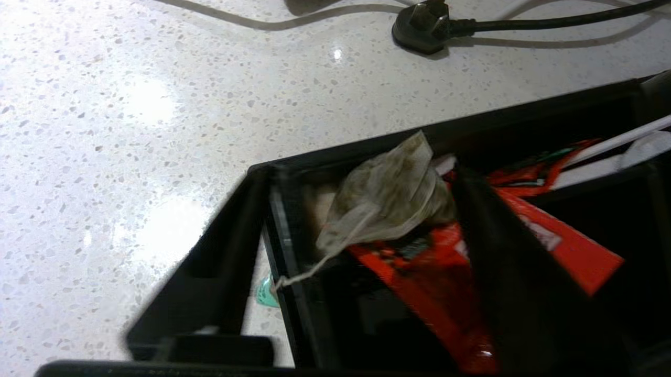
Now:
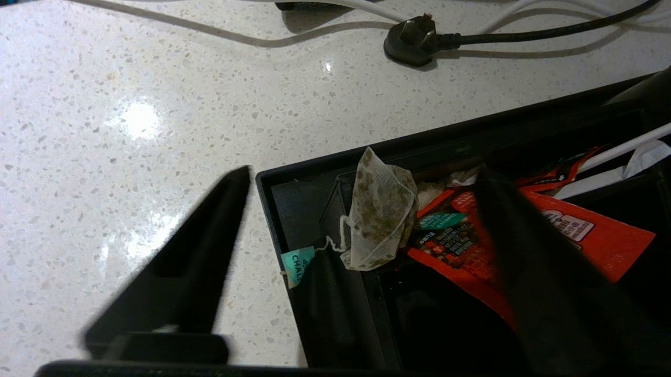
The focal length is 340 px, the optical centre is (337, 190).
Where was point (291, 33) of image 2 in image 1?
[293, 16]
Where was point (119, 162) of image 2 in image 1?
[105, 150]
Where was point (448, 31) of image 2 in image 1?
[463, 16]
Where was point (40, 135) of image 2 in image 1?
[22, 120]
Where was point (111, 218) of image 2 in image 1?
[95, 209]
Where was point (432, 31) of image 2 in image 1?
[444, 16]
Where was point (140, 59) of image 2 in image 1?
[130, 40]
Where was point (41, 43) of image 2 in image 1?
[24, 20]
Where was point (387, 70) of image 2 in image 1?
[394, 58]
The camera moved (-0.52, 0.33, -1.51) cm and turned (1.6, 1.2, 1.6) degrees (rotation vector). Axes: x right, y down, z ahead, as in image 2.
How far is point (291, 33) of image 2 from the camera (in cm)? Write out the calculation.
Same point in image 1: (293, 16)
Lens distortion: small
Without the rotation = (293, 16) rotated by (-1.6, -1.2, -1.6) degrees = (282, 29)
Parallax in x = 282 − 291 = -9 px, too small to triangulate
Estimated depth ≈ 25.3 cm
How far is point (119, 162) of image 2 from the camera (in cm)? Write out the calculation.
Same point in image 1: (105, 150)
Lens distortion: small
Without the rotation = (105, 150) rotated by (-1.6, -1.2, -1.6) degrees = (94, 166)
Parallax in x = 94 − 119 = -25 px
Pixels from centre = 94 − 337 = -243 px
Depth = (focal length × move right − pixels from centre × move ahead) / parallax = (340 × (-0.52) − (-243) × (-1.51)) / (-25) = (-176.8 − 366.93) / (-25) = -543.73 / (-25) = 21.7 cm
